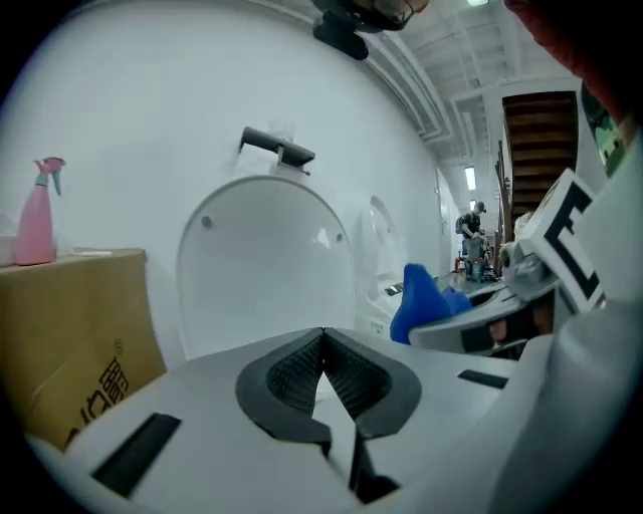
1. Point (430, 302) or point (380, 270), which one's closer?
point (430, 302)
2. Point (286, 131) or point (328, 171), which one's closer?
point (286, 131)
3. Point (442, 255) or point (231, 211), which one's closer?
point (231, 211)
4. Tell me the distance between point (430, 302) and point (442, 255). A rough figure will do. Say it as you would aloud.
one hundred twenty-nine inches
